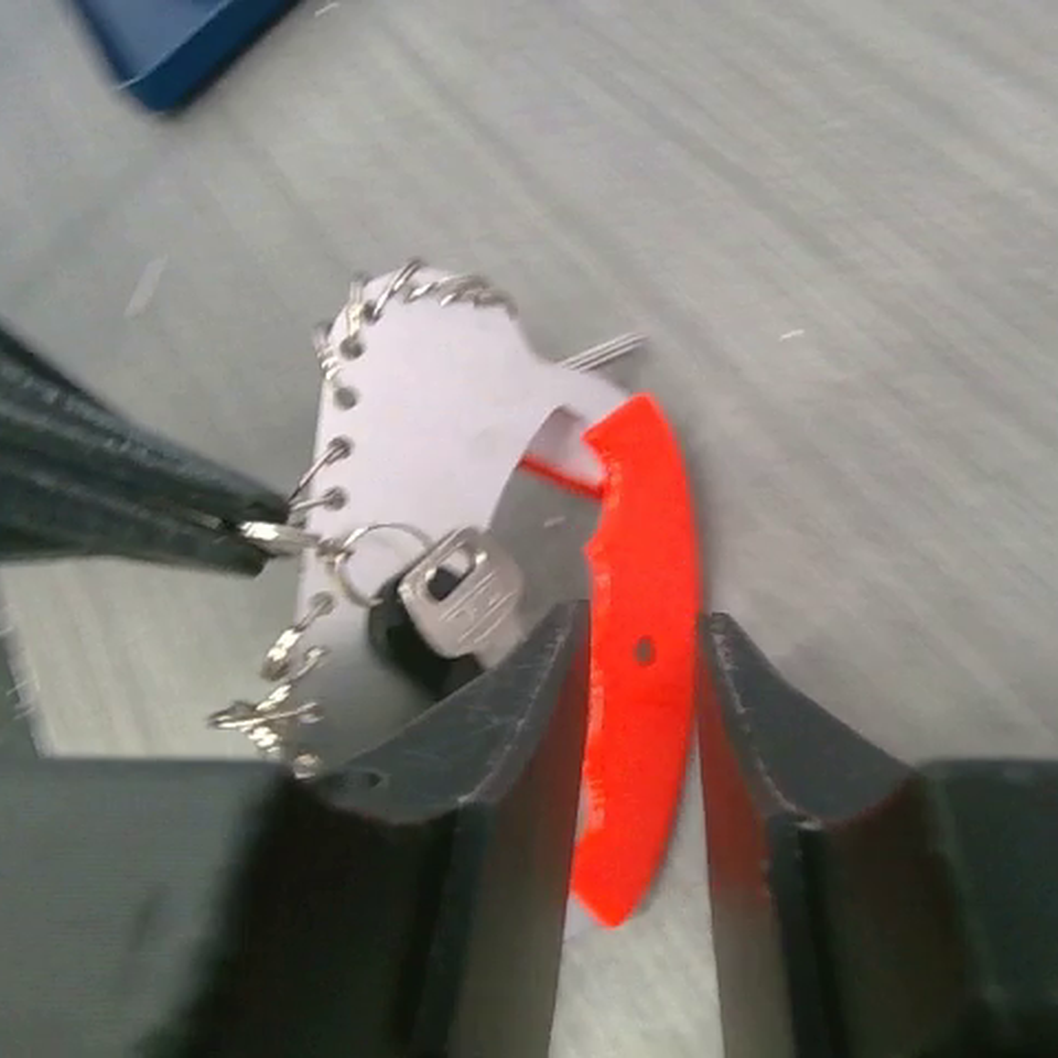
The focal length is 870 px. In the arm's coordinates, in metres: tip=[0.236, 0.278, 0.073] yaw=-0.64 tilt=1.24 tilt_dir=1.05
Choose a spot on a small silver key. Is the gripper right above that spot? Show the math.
Small silver key: pixel (477, 618)
Spot straight below the gripper: (721, 685)
Offset right in the picture: about -0.035 m
Offset up in the picture: about 0.007 m
Picture right, in the arm's axes = (cos(yaw), sin(yaw)) = (cos(-0.64), sin(-0.64)) = (0.802, -0.597)
Picture up, in the arm's axes = (-sin(yaw), cos(yaw)) = (0.597, 0.802)
Move = offset right * picture right + offset up * picture up = -0.035 * (0.802, -0.597) + 0.007 * (0.597, 0.802) = (-0.024, 0.027) m
Goal = tip + move = (0.236, 0.278) + (-0.024, 0.027) = (0.212, 0.305) m
Distance to move = sqrt((-0.024)^2 + 0.027^2) = 0.036 m
Lined up (within 0.02 m)? 0.036 >= 0.02, so no
